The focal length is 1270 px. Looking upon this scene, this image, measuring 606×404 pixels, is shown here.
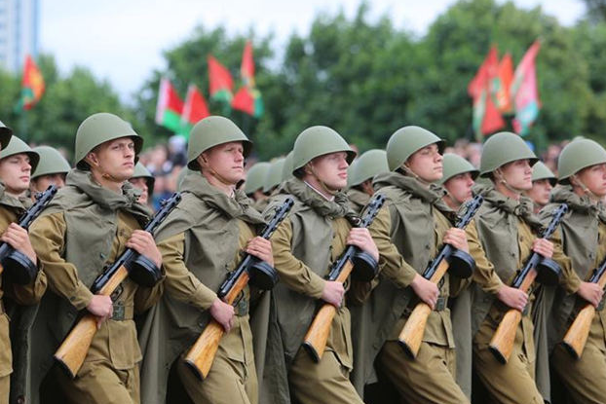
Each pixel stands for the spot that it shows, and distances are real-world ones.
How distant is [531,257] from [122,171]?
3.33 meters

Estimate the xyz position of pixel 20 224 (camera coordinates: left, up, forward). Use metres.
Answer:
(1.59, -0.13, 7.16)

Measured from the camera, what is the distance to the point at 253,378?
805cm

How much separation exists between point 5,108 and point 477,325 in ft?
152

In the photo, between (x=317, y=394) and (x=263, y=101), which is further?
(x=263, y=101)

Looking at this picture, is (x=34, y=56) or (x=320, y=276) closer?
(x=320, y=276)

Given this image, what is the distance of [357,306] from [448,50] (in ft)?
112

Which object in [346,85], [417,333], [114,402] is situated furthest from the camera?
[346,85]

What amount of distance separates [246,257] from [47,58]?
5658 centimetres

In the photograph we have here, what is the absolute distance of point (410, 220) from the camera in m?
8.99

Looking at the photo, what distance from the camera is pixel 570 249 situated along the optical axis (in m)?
9.76

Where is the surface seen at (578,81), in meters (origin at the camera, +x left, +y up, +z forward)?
(-9.99, 4.39, 46.23)

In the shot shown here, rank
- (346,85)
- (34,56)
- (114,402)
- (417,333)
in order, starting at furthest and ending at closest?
1. (34,56)
2. (346,85)
3. (417,333)
4. (114,402)

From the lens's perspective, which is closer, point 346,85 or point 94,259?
point 94,259

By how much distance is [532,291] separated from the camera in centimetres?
963

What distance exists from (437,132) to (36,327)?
3201 cm

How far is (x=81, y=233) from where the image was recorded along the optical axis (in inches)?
293

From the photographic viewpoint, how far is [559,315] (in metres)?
9.83

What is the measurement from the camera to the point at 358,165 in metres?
10.7

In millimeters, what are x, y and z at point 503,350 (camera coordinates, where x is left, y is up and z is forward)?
(-1424, -1060, 9022)

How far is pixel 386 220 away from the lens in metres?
8.87

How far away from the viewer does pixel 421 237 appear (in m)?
8.99

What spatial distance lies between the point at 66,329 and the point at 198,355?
0.80 meters
